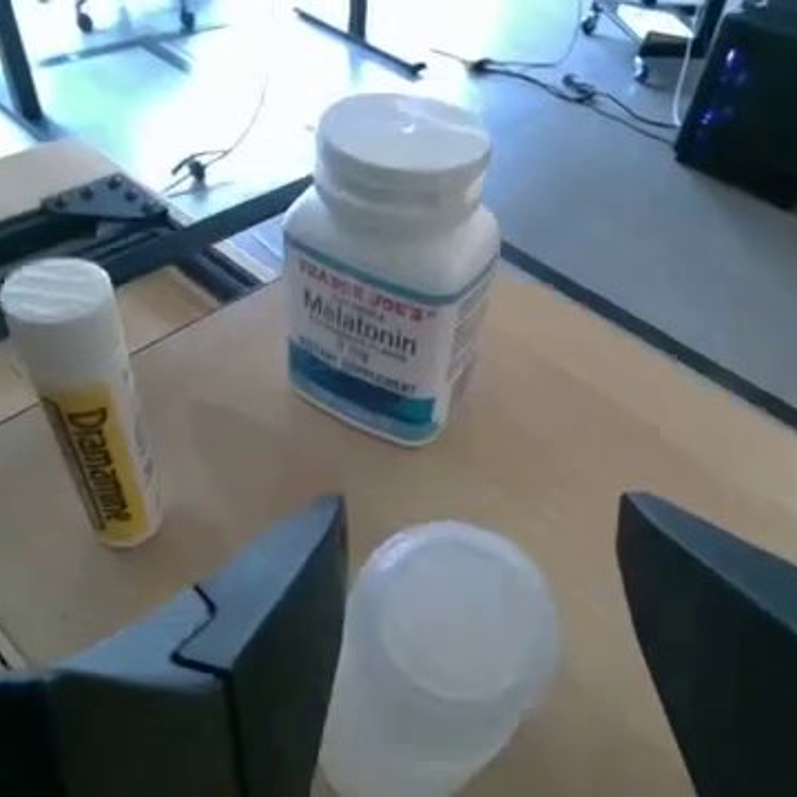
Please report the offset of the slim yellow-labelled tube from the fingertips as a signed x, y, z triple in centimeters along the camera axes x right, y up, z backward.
(-7.7, 1.4, -3.3)
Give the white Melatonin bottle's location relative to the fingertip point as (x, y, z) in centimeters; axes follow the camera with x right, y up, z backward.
(-1.8, 4.9, -5.4)
